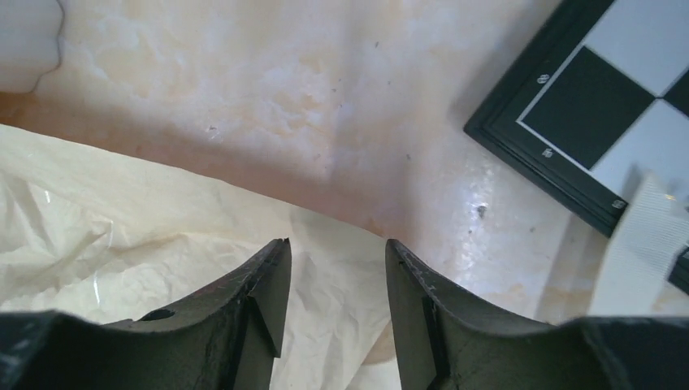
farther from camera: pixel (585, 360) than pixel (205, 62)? nope
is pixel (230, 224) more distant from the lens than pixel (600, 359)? yep
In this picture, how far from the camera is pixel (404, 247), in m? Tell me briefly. Roughly 0.129 m.
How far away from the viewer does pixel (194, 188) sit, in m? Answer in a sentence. I'd estimate 0.173 m.
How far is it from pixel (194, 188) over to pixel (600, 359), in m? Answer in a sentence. I'd say 0.174 m.
